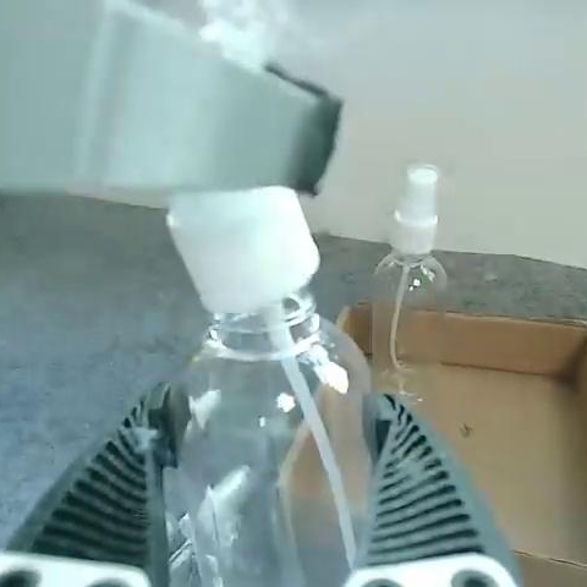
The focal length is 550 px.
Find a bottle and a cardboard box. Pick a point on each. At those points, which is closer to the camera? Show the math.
Bottle: at (275, 382), depth ≈ 9.6 cm
Cardboard box: at (531, 415), depth ≈ 32.3 cm
Compare the depths: 9.6 < 32.3
Answer: bottle
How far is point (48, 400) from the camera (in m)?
0.375
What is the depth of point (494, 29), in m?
0.387
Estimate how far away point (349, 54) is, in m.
0.443
